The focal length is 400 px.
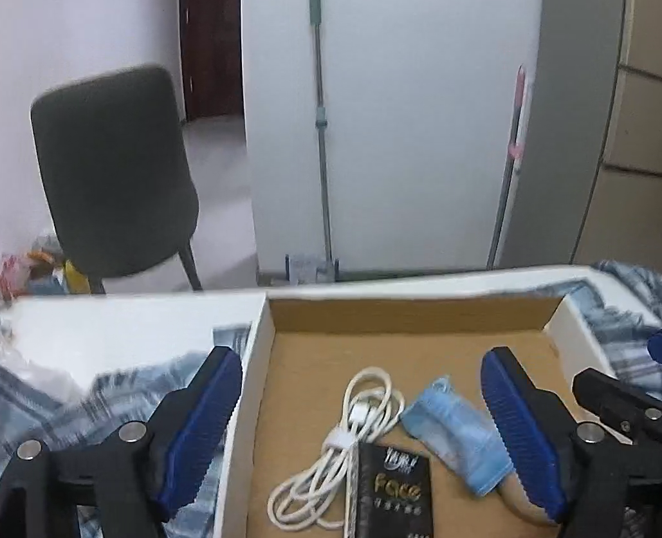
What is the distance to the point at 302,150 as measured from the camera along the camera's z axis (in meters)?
1.268

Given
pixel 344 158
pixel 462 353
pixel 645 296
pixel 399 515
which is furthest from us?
pixel 344 158

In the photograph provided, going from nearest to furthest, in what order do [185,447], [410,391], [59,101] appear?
1. [185,447]
2. [410,391]
3. [59,101]

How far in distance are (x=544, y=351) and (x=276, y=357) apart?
0.703 feet

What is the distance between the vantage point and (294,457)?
22.7 cm

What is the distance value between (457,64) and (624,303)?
1.016 m

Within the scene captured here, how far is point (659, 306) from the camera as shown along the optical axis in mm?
319

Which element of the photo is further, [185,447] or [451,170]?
[451,170]

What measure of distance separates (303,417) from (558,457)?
20.4 centimetres

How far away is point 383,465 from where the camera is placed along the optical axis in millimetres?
191

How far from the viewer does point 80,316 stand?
33.6cm

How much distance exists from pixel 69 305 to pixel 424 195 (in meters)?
1.218

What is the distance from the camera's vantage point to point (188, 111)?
3672 millimetres

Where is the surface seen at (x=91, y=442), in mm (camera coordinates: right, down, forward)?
(-139, 101, 181)

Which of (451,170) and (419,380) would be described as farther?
(451,170)

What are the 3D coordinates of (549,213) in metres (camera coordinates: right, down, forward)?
(0.673, -0.165, 1.084)

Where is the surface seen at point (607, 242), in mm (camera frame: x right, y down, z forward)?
(743, -63, 876)

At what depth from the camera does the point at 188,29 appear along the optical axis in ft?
10.428

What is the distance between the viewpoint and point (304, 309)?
29.4 cm

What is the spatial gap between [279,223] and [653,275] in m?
1.234

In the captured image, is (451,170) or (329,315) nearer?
(329,315)

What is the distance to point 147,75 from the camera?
720 mm

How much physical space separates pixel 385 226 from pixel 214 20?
3079 mm
